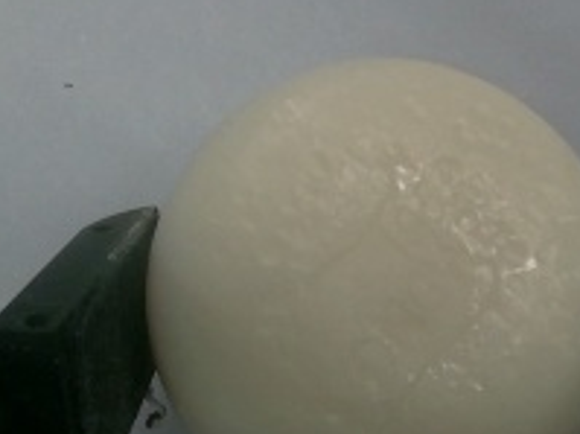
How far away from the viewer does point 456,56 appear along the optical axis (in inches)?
4.54

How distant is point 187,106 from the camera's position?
0.383 feet

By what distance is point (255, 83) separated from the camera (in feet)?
0.38

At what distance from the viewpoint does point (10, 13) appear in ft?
0.40

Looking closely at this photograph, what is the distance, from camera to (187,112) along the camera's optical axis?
4.59 inches

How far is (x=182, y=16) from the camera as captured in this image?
0.12 m

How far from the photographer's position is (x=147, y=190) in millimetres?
115

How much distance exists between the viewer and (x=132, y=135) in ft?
0.38

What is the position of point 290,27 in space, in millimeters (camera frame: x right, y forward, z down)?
(0, 118, -35)

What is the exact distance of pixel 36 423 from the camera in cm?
6.8

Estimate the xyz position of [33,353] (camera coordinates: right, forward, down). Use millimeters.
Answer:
(-26, 66, 14)

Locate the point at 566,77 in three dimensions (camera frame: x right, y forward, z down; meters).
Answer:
(0.051, 0.114, -0.026)
